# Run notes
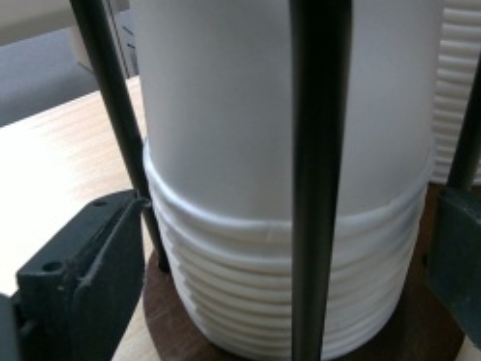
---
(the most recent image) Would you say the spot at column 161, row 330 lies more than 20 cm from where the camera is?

No

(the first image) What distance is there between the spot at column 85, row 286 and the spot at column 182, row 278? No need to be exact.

3 cm

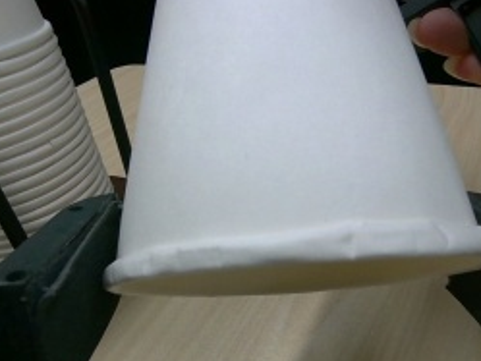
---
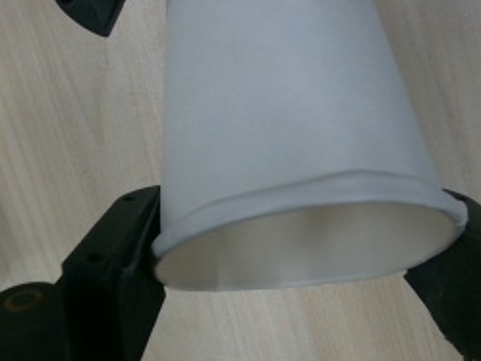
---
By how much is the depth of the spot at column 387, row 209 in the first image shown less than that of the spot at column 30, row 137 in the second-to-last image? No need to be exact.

8 cm

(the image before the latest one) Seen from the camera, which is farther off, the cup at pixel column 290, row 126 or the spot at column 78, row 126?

The spot at column 78, row 126

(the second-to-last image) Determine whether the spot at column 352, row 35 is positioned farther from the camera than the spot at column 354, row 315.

No

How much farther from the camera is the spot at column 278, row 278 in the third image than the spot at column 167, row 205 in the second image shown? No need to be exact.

2 cm

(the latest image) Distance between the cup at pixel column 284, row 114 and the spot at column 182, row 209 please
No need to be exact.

2 cm

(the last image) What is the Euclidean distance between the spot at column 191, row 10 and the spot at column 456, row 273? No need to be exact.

7 cm

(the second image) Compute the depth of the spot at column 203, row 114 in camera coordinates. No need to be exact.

7 cm

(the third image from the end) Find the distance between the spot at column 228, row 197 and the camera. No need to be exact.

7 cm

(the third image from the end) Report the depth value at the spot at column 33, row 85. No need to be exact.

166 cm

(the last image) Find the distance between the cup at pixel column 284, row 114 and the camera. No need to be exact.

6 cm

